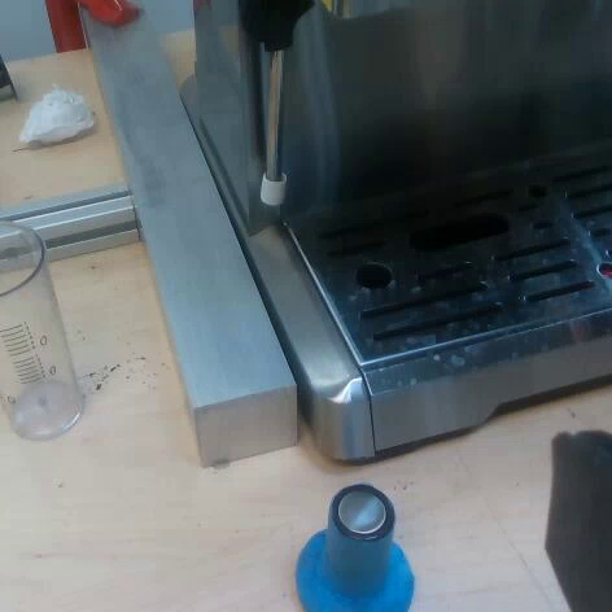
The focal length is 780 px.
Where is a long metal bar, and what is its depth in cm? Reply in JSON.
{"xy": [186, 276], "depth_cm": 42.6}
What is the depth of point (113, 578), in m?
0.366
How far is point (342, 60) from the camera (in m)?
0.382
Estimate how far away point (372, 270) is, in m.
0.409
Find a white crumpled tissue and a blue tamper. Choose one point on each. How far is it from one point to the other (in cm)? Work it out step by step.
White crumpled tissue: pixel (58, 116), depth ≈ 60.5 cm
Blue tamper: pixel (357, 556), depth ≈ 30.5 cm
Offset across the image ≈ 30.2 cm
Depth offset = 60.5 − 30.5 = 30.0 cm
Straight-line distance = √(offset across the image² + depth offset²) = √(30.2² + 30.0²) = 42.6 cm
